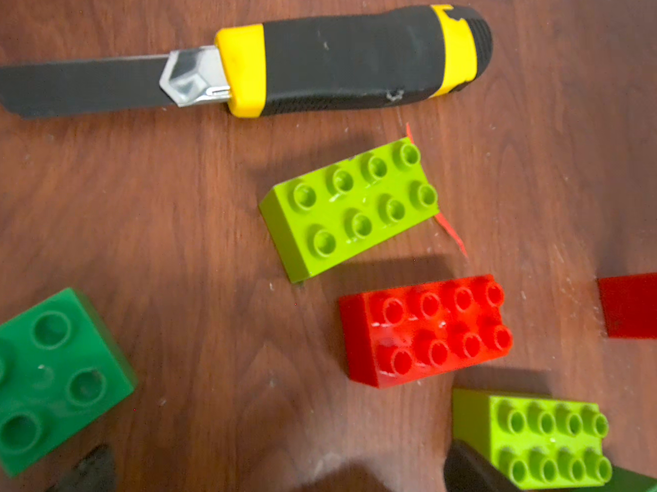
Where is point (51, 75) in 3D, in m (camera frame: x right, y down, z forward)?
(-0.088, -0.051, 0.098)

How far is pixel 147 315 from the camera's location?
0.337 feet

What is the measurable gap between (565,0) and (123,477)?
0.34 meters

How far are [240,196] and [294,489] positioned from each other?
101 mm

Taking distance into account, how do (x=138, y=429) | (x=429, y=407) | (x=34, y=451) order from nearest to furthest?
1. (x=34, y=451)
2. (x=138, y=429)
3. (x=429, y=407)

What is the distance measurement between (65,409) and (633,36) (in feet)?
1.27

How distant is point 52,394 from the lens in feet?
0.24

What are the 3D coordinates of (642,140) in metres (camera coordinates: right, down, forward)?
(0.206, -0.065, 0.258)

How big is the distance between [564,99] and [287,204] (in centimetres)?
20.5

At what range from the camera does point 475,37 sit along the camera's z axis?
17.5 centimetres

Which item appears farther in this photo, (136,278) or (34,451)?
(136,278)

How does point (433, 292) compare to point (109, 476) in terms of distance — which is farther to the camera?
point (433, 292)

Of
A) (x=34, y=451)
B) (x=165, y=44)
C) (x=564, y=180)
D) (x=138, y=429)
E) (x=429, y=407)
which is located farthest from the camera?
(x=564, y=180)

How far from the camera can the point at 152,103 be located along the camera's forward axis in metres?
0.11

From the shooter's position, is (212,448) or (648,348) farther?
(648,348)

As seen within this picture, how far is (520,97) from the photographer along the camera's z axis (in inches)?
8.31

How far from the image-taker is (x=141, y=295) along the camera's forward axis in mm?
103

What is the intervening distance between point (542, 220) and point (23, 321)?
0.751 feet

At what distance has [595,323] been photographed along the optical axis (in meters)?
0.20

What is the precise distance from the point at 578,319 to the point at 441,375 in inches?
3.80

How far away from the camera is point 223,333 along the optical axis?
11.3 centimetres

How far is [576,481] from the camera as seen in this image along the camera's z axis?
0.473 ft

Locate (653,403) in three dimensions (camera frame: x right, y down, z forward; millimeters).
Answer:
(180, 84, 212)
